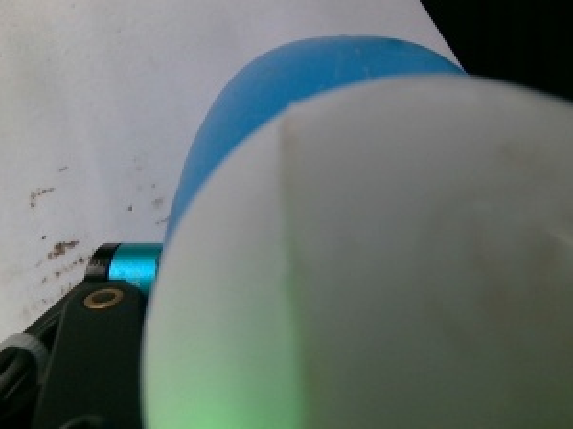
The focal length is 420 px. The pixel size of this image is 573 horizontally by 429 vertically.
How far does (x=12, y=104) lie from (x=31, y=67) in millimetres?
24

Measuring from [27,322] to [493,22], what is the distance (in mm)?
305

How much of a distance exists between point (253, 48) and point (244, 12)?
2.6 cm

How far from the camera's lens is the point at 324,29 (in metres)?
0.242

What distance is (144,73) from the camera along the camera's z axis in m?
0.240

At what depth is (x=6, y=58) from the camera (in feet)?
0.804

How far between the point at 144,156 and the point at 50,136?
0.055m

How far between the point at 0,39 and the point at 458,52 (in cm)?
26.9

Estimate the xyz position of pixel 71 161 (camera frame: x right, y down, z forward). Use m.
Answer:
(-0.117, -0.029, 0.229)

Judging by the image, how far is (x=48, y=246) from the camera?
8.60 inches

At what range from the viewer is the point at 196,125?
0.758ft

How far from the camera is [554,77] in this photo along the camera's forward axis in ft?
0.773

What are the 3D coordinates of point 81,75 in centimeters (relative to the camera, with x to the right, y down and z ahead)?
(-11.8, -8.0, 24.0)

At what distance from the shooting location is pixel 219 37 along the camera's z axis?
0.243 m

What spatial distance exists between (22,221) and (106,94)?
82mm

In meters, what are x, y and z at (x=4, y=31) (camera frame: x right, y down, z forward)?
(-0.167, -0.109, 0.249)

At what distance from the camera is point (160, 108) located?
0.234 meters

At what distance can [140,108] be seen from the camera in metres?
0.235
